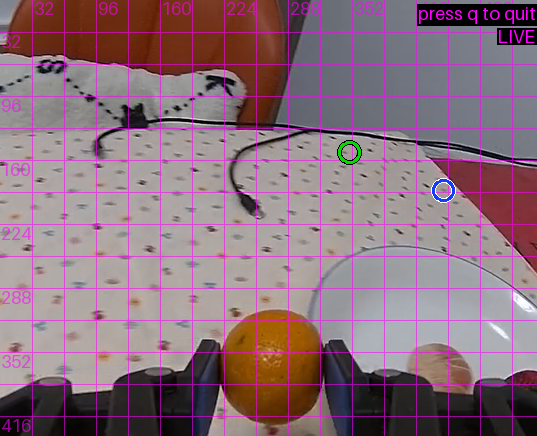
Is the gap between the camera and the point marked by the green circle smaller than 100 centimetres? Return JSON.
{"value": true}
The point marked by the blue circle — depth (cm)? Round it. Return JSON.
{"value_cm": 53}
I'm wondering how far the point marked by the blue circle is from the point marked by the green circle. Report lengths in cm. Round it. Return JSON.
{"value_cm": 12}
